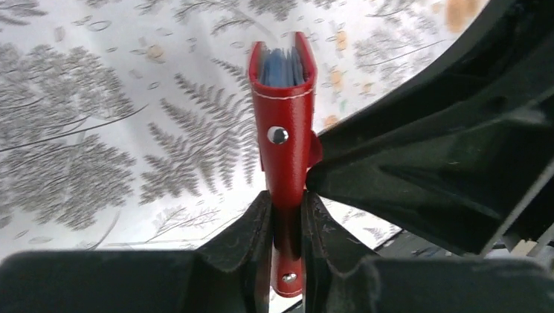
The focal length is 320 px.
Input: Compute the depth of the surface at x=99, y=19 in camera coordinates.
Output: 190mm
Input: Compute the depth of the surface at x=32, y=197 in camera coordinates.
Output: 186mm
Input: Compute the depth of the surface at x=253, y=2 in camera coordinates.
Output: 238mm
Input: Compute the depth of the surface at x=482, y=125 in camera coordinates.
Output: 104mm
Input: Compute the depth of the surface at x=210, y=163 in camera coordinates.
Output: 239mm
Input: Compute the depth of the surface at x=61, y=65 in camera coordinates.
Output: 184mm
